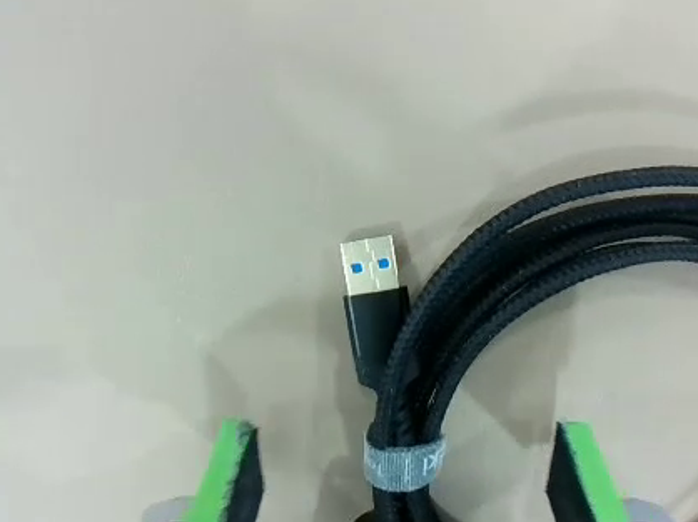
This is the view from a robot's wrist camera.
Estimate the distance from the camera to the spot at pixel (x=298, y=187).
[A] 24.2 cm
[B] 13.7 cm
B
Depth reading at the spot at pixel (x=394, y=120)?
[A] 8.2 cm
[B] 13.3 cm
B
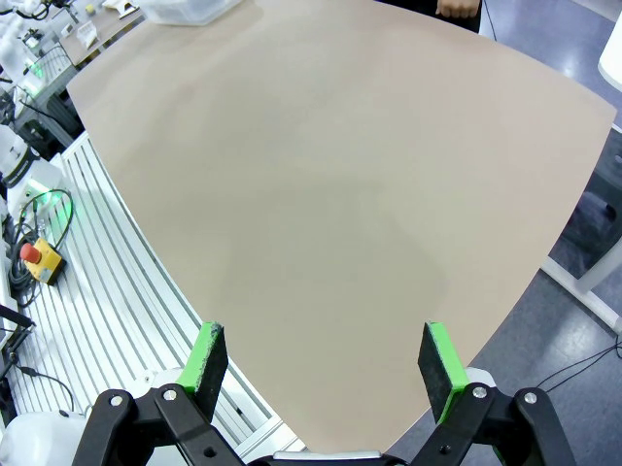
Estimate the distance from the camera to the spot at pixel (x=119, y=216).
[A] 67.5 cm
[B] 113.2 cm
A
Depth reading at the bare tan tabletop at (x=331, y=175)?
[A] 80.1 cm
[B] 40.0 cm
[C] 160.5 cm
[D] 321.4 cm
B
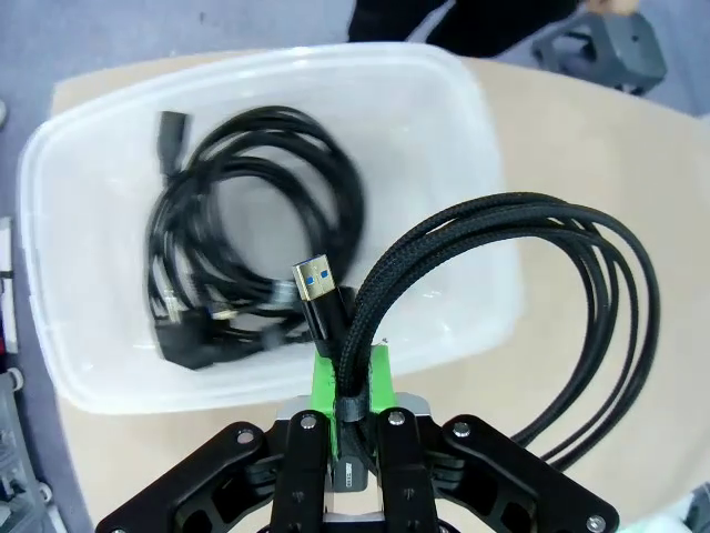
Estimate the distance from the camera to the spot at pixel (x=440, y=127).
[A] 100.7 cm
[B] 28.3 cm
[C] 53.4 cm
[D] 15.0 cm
B
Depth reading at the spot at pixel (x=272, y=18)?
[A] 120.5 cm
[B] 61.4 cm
A
